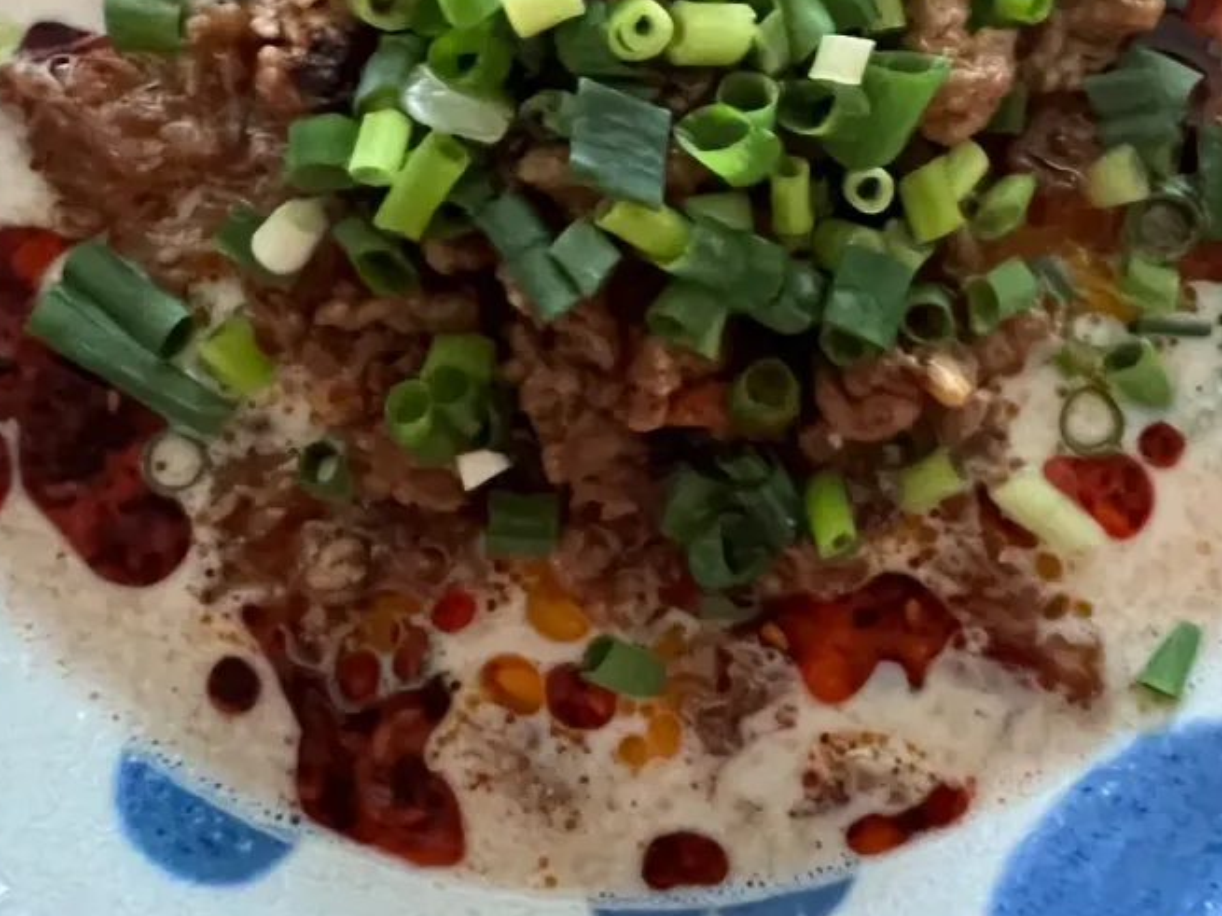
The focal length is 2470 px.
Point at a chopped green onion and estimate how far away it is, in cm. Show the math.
Location: (125, 364)
Edges: (34, 303), (221, 426)
Span in pixels = sqrt((221 - 34)^2 + (426 - 303)^2) = 224 px
True span: about 2.3 cm
Depth = focal length * true span / span in pixels = 2470 * 2.3 / 224 = 25.4 cm
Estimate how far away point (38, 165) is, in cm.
25.7
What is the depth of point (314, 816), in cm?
25.5
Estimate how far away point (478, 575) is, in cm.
25.5
